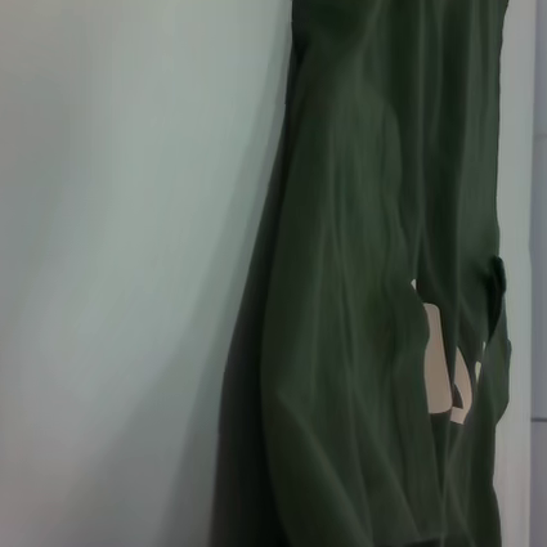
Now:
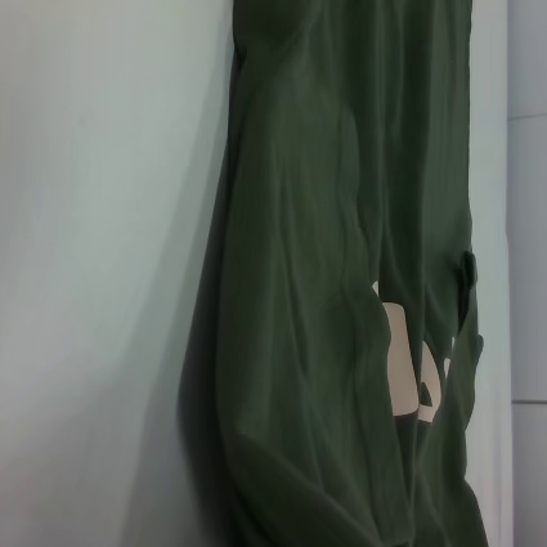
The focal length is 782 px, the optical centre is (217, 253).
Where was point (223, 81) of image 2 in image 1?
[282, 72]
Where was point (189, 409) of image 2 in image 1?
[244, 386]
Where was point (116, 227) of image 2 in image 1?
[187, 201]
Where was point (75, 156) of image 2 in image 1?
[154, 129]
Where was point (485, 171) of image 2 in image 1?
[511, 186]
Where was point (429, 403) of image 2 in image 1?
[460, 405]
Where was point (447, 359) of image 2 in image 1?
[478, 363]
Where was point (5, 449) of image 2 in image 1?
[88, 401]
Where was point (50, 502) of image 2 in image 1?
[124, 457]
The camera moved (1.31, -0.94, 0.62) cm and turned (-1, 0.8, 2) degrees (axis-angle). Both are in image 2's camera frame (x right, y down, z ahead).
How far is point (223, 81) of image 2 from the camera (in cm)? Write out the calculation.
Same point in image 1: (282, 72)
Lens distortion: small
Without the rotation = (282, 72) rotated by (1, -0.8, -2) degrees = (265, 56)
Disparity in x = 265 − 223 = 42 px
Pixels from centre = 265 − 217 = 48 px
Depth = (focal length × move right − pixels from centre × move ahead) / disparity = (782 × 1.31 − 48 × 0.62) / 42 = (1024.42 − 29.76) / 42 = 994.66 / 42 = 23.7 cm
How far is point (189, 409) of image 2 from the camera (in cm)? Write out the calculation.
Same point in image 1: (244, 386)
Lens distortion: small
Without the rotation = (244, 386) rotated by (1, -0.8, -2) degrees = (237, 371)
Disparity in x = 237 − 189 = 48 px
Pixels from centre = 237 − 217 = 20 px
Depth = (focal length × move right − pixels from centre × move ahead) / disparity = (782 × 1.31 − 20 × 0.62) / 48 = (1024.42 − 12.4) / 48 = 1012.02 / 48 = 21.1 cm
